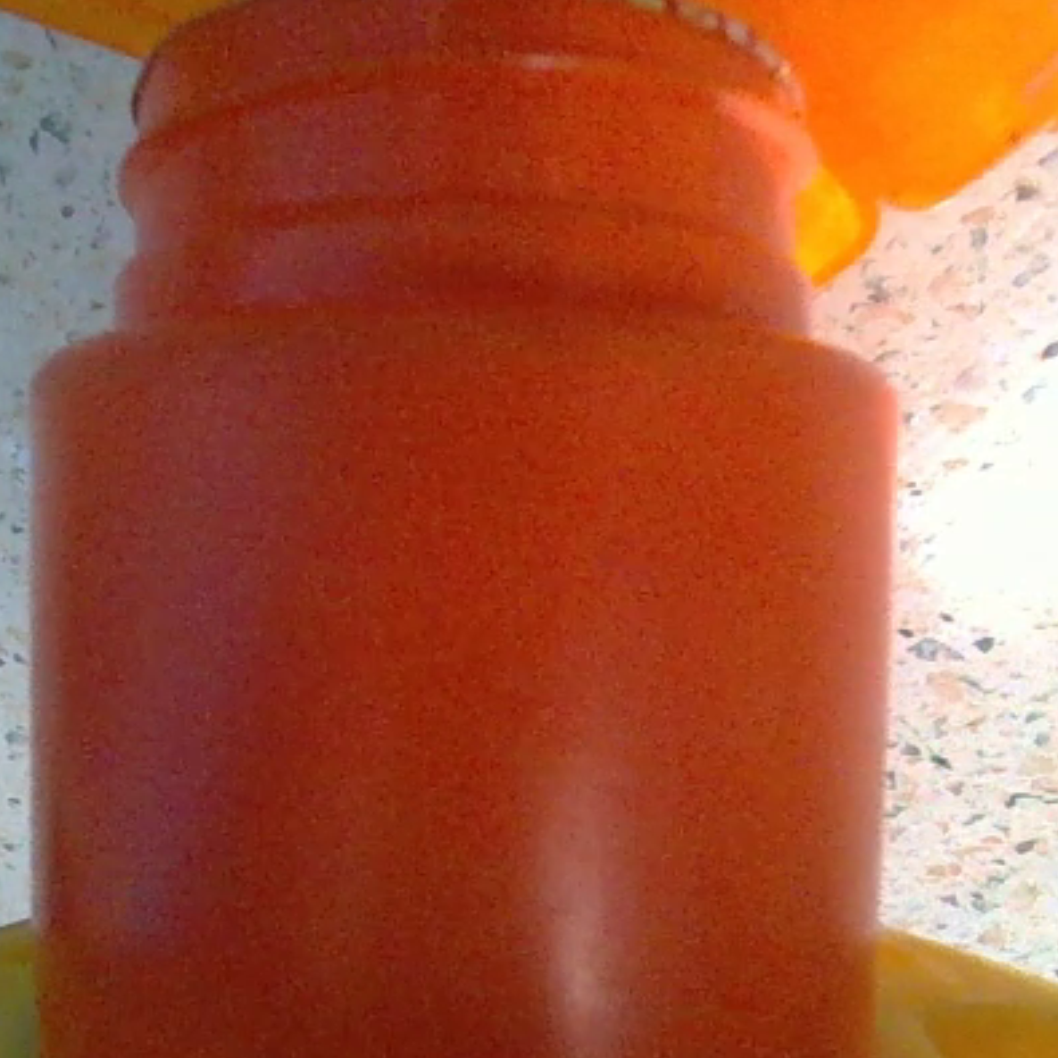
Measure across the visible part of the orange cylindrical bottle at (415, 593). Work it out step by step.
True size ≈ 5.3 cm
Opposite edges: (36, 593), (890, 593)
Size in pixels = 890 − 36 = 854 px
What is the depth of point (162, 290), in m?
0.065
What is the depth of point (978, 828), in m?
0.137
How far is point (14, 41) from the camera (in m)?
0.110
